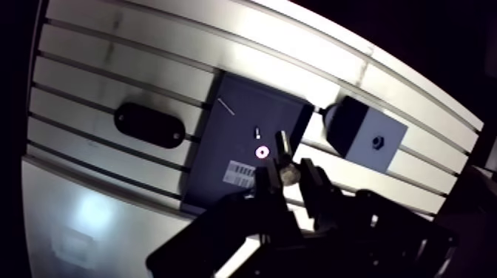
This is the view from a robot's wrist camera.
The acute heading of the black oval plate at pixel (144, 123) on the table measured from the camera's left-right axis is 25°.
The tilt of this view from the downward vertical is 21°.
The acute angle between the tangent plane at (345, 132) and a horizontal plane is 87°.
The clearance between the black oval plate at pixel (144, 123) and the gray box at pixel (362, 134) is 19.3 centimetres.
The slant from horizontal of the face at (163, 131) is 25°.
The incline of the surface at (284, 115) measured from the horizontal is 0°.
